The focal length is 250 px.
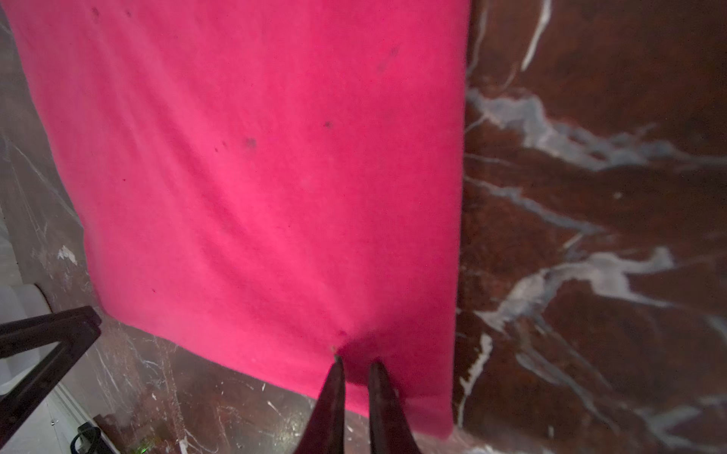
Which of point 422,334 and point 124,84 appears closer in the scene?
point 422,334

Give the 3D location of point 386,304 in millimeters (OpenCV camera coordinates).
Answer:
(11, 23, 84)

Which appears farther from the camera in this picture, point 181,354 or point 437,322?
point 181,354

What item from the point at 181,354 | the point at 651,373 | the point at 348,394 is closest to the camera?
the point at 651,373

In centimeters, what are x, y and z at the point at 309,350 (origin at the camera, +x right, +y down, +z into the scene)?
(-1.8, 4.7, 10.5)

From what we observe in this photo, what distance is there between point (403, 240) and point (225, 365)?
128 millimetres

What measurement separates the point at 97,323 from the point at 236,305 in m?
0.13

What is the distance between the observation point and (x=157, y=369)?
0.663 feet

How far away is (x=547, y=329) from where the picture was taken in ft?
0.23

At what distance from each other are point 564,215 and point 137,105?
159 mm

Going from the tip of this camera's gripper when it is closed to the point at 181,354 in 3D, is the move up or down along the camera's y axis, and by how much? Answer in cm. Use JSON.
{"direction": "down", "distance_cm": 3.1}

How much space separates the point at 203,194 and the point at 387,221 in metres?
0.07

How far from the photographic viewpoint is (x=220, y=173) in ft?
0.31

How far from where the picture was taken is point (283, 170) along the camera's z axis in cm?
8.5

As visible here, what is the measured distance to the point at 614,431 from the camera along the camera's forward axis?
0.220 ft

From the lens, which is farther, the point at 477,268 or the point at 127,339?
the point at 127,339

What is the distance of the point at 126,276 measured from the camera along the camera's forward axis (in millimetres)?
166

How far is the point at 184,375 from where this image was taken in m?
0.18

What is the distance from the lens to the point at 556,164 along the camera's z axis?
0.203 feet

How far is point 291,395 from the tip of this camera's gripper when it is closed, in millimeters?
53

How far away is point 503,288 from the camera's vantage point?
73mm

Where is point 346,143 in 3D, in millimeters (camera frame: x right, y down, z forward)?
(-2, -24, 76)

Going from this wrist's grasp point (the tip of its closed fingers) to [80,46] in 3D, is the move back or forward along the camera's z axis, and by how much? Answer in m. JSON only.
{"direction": "forward", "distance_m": 0.028}

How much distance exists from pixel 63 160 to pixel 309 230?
21.7cm

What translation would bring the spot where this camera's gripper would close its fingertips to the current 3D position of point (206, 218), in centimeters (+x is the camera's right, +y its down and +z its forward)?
(-5.9, -5.5, 1.0)

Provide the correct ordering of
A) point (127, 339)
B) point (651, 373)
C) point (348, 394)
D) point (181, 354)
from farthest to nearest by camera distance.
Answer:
point (127, 339)
point (181, 354)
point (348, 394)
point (651, 373)

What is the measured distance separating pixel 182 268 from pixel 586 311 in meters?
0.15
